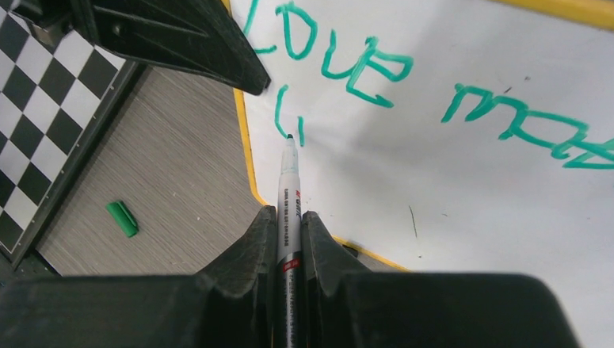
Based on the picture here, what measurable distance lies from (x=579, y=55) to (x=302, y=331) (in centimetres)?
11.5

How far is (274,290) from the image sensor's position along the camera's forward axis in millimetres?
105

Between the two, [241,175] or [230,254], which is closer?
[230,254]

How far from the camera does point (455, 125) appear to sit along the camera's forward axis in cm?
14.3

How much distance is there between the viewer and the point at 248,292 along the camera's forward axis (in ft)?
0.20

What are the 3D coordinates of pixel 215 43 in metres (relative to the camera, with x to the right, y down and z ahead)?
(-0.041, -0.058, 0.153)

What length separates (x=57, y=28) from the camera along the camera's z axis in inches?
5.63

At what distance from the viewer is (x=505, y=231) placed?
183 millimetres

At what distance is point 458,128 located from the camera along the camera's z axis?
0.14 m

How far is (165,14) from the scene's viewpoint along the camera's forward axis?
0.484 feet

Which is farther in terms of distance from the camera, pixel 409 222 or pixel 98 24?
pixel 409 222

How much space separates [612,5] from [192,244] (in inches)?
13.06

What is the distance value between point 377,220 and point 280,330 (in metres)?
0.15

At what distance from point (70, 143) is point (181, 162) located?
0.385 feet

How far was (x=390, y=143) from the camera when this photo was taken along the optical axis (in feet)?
0.55

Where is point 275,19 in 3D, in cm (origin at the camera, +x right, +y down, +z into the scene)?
(-1.3, -6.3, 14.0)

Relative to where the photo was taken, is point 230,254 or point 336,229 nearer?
point 230,254

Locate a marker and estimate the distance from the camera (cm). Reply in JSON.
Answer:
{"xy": [288, 196], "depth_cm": 14.3}
